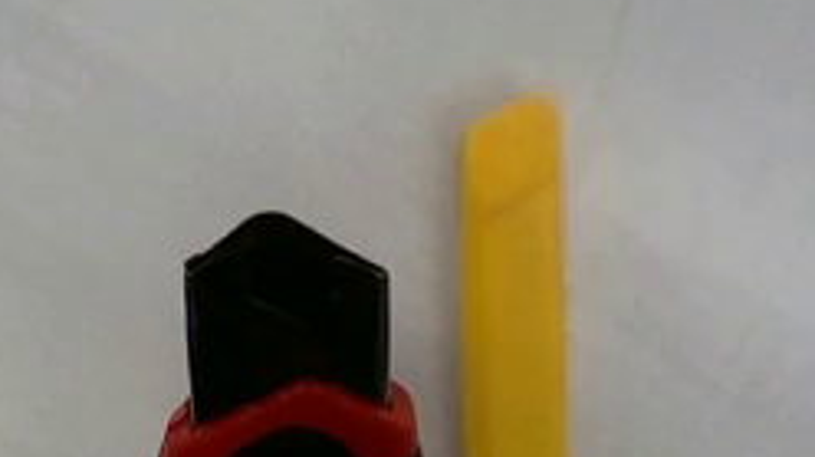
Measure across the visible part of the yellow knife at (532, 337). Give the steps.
True span ≈ 1.5 cm
Opposite edges: (462, 340), (574, 336)
Span in the image = √((574 - 462)² + (340 - 336)²) = 112 px
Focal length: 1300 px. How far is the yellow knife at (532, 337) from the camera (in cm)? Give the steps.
Depth = focal length × true span / span in the image = 1300 × 1.5 / 112 = 17.4 cm
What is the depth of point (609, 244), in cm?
18.3
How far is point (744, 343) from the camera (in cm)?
18.8
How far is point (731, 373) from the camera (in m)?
0.190
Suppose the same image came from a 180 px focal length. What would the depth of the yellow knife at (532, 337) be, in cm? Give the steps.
Depth = focal length × true span / span in the image = 180 × 1.5 / 112 = 2.4 cm
